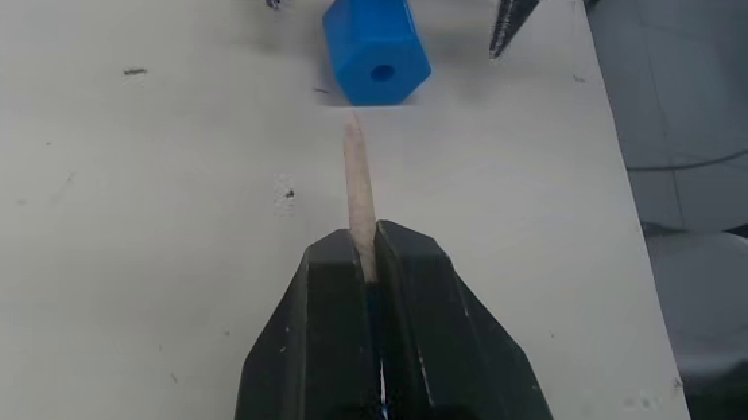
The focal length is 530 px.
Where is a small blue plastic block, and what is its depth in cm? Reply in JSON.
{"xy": [378, 57], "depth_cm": 15.7}
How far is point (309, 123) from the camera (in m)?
0.164
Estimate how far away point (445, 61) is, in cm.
18.9
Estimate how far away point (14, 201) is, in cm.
13.9
